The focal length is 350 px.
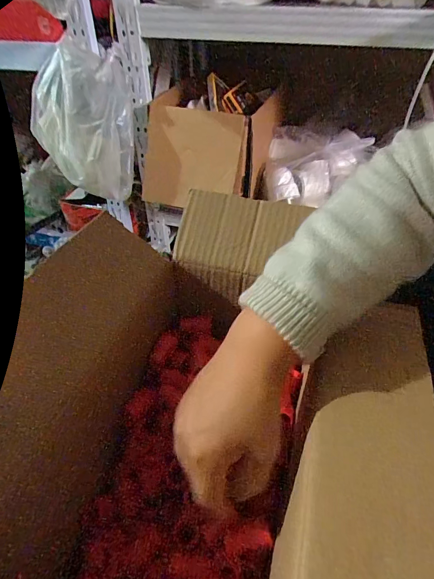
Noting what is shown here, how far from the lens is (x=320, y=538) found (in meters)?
0.195

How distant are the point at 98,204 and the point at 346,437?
93.7 cm

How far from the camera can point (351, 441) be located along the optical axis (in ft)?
0.773

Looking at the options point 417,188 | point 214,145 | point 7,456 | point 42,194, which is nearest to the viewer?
point 417,188

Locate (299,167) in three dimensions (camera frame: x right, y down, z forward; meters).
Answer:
(0.188, -0.275, 0.786)

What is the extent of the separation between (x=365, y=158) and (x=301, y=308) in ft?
2.386

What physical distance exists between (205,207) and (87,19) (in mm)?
542

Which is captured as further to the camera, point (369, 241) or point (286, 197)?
point (286, 197)

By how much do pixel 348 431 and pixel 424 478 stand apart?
49 millimetres

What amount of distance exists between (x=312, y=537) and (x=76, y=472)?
243 mm

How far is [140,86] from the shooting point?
2.374 feet

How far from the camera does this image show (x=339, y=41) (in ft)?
1.968

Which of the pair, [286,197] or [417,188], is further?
[286,197]

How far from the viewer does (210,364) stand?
0.878 feet

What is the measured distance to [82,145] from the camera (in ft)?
2.357

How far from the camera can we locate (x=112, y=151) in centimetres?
74.6

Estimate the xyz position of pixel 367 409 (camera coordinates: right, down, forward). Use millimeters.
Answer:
(109, 87, 252)

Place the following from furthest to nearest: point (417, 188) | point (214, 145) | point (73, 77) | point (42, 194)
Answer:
1. point (42, 194)
2. point (214, 145)
3. point (73, 77)
4. point (417, 188)

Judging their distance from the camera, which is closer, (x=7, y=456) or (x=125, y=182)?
(x=7, y=456)

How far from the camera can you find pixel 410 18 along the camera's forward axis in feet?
1.821

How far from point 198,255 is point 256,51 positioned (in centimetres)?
53.4

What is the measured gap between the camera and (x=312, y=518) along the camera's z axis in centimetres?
20.4

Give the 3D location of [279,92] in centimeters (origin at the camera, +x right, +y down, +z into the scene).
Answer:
(15.2, -47.9, 84.3)
